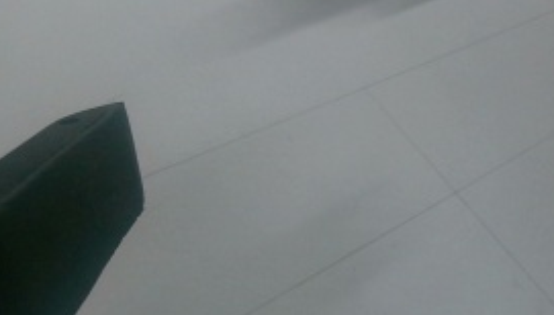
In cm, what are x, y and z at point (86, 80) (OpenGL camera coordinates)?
(-11.6, 4.7, -29.0)

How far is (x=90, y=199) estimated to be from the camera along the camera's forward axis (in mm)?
75

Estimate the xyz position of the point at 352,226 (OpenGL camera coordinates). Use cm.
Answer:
(4.1, -3.6, -23.3)

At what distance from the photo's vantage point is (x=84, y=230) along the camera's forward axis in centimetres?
7.4

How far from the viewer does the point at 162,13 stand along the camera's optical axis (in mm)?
331

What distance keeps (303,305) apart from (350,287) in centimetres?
2.5

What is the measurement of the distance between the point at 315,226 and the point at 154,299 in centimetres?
8.5

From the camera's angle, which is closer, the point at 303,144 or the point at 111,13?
the point at 303,144

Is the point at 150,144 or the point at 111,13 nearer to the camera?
the point at 150,144

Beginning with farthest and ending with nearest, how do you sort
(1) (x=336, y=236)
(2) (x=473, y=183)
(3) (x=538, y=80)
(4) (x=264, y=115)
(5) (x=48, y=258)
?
(3) (x=538, y=80), (4) (x=264, y=115), (2) (x=473, y=183), (1) (x=336, y=236), (5) (x=48, y=258)

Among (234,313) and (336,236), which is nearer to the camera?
(234,313)

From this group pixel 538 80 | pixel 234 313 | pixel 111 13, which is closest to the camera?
pixel 234 313

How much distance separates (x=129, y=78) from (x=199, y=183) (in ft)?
0.301

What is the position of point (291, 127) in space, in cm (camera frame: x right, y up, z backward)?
(0.9, 1.8, -27.1)

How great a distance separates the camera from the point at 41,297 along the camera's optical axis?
0.216 feet

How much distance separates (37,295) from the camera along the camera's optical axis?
0.213ft

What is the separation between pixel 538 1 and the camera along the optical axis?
14.01 inches

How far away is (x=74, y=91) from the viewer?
0.284 m

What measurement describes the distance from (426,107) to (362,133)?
0.051 m

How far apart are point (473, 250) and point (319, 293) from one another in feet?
0.282

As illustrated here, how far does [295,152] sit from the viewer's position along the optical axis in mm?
260

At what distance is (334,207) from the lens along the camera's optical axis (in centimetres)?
23.9
